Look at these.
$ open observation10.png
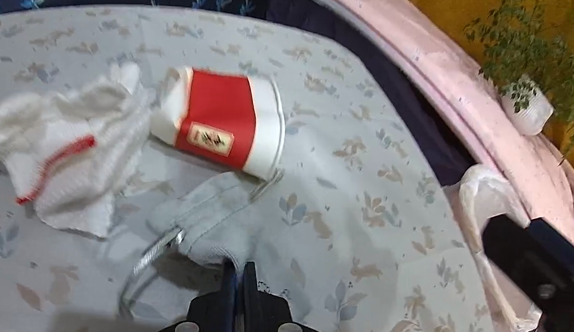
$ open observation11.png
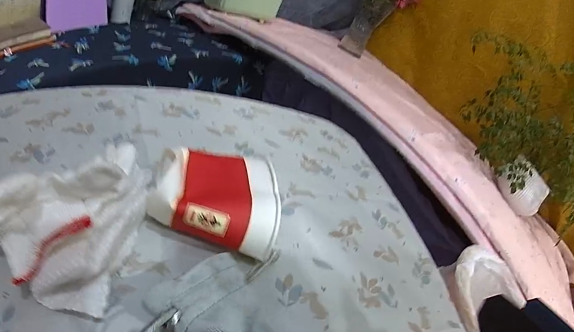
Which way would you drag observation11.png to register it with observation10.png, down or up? Up.
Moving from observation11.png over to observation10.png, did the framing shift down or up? Down.
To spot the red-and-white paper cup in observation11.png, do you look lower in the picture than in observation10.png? Yes.
